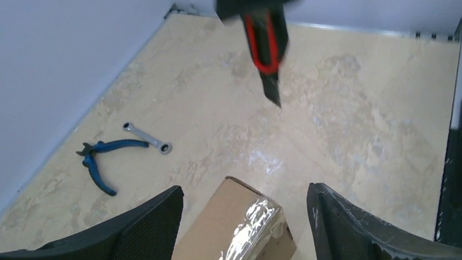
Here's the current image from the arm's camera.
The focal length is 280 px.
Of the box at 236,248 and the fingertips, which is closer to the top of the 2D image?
the fingertips
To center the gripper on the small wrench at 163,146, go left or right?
left
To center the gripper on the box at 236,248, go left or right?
left
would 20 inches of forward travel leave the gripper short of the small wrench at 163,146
nope
